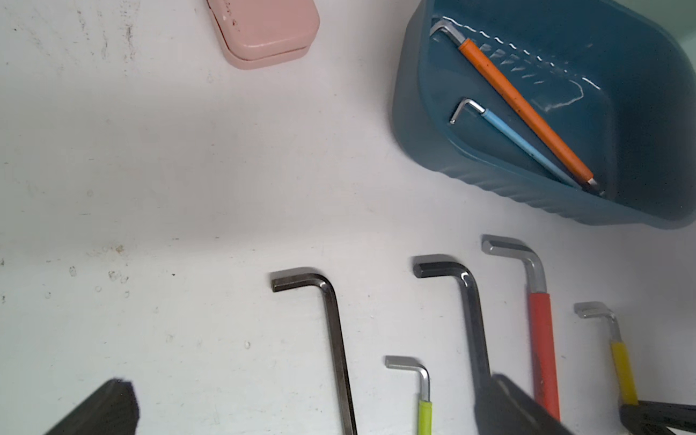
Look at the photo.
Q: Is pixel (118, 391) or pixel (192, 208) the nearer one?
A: pixel (118, 391)
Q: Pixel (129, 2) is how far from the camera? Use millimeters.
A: 233
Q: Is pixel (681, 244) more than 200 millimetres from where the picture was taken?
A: Yes
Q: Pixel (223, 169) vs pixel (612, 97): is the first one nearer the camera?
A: Yes
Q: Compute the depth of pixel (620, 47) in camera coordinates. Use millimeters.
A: 330
